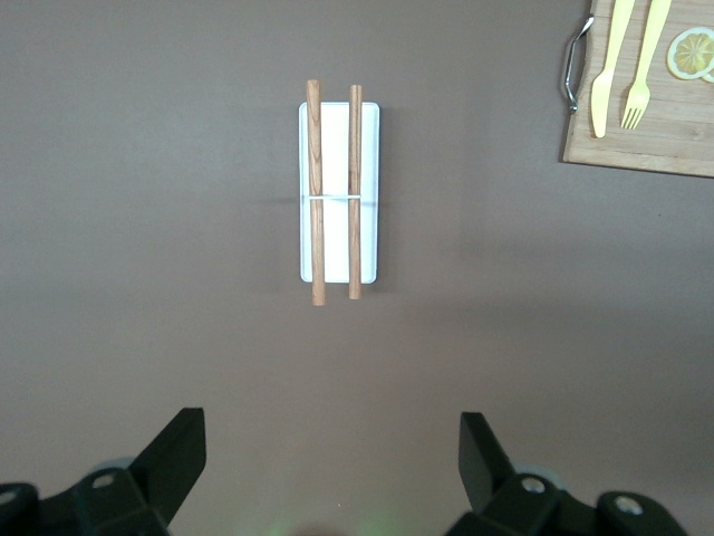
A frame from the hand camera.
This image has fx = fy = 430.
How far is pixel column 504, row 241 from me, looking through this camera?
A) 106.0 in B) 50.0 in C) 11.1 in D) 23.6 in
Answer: D
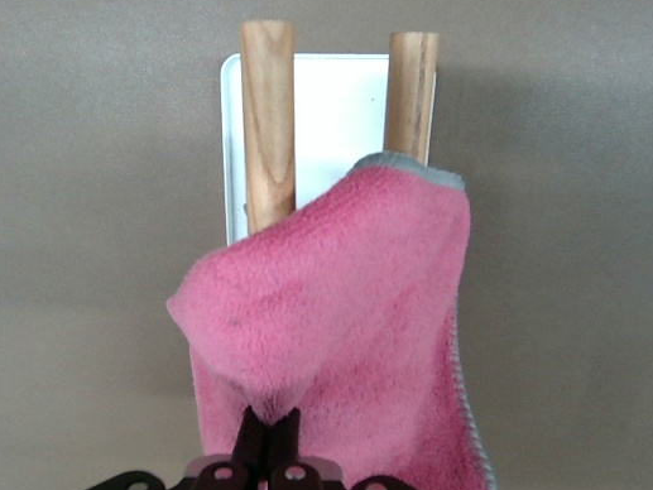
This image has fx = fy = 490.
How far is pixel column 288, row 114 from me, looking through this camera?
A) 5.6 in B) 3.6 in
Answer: A
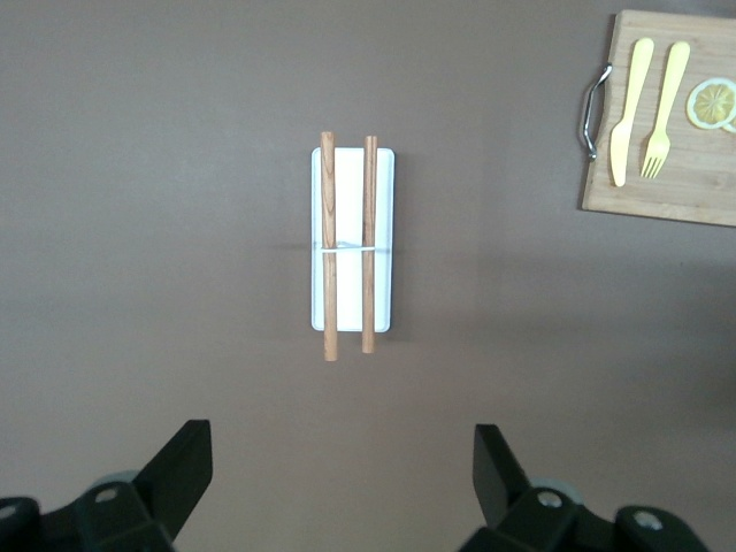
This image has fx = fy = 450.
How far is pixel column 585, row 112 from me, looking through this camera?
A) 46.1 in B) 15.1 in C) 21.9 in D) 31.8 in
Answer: C
